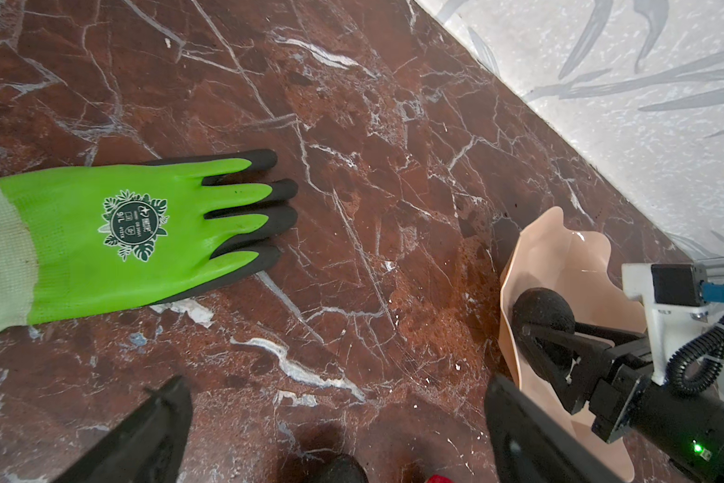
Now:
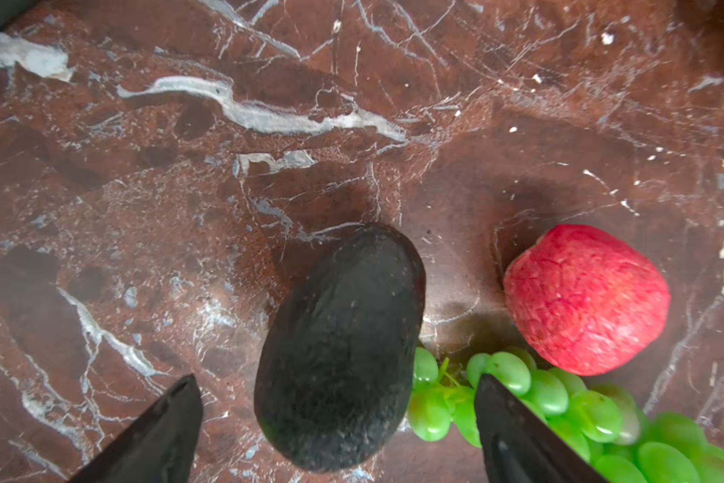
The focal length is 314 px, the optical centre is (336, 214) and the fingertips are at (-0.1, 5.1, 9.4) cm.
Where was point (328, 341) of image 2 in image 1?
out of view
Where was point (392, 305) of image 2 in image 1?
out of view
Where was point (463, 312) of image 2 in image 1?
out of view
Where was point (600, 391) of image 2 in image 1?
out of view
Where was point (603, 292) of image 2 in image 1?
out of view
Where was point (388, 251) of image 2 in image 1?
[356, 477]
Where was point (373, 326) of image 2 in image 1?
out of view
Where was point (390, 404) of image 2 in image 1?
out of view
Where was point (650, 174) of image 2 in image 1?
[478, 448]
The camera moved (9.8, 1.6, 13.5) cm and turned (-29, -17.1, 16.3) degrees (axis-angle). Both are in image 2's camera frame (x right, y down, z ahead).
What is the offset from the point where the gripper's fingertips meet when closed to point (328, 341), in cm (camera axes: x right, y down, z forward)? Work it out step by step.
Same point in image 1: out of view, so can't triangulate
Estimated depth ~ 10.3 cm
Right of the camera ~ -0.3 cm
Down from the camera ~ 3.9 cm
From the fingertips = (right, down, depth) - fingertips = (-0.3, 3.9, 10.3) - (-0.1, 5.1, 9.4) = (-0.2, -1.2, 0.9) cm
Would closing now pinch that exact spot? maybe
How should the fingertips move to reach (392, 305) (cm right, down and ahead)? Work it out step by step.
Same point in image 1: out of view, so can't triangulate
Estimated depth ~ 11.2 cm
Right of the camera ~ 2.0 cm
Down from the camera ~ 3.0 cm
From the fingertips = (right, down, depth) - fingertips = (2.0, 3.0, 11.2) - (-0.1, 5.1, 9.4) = (2.1, -2.1, 1.8) cm
Would closing now pinch that exact spot? no
